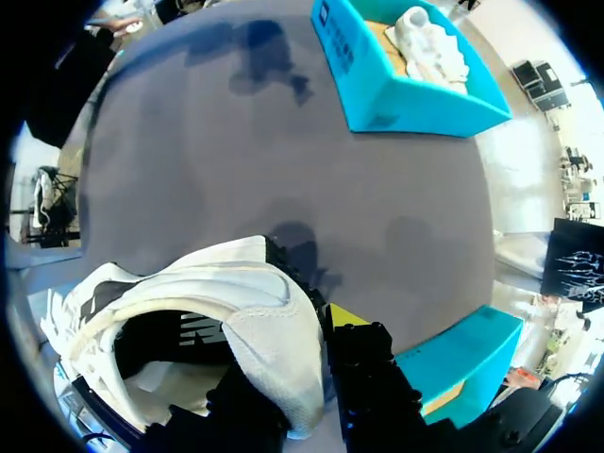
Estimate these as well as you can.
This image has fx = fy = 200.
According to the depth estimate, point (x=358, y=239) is twenty-nine centimetres from the camera.
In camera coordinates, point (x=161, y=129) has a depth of twenty-four centimetres.
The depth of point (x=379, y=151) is twenty-nine centimetres.
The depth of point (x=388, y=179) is twenty-nine centimetres.
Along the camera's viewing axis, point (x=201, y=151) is twenty-five centimetres out.
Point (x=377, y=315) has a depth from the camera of thirty centimetres.
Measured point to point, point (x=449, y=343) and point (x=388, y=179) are thirty-four centimetres apart.
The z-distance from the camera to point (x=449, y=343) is twenty-eight centimetres.
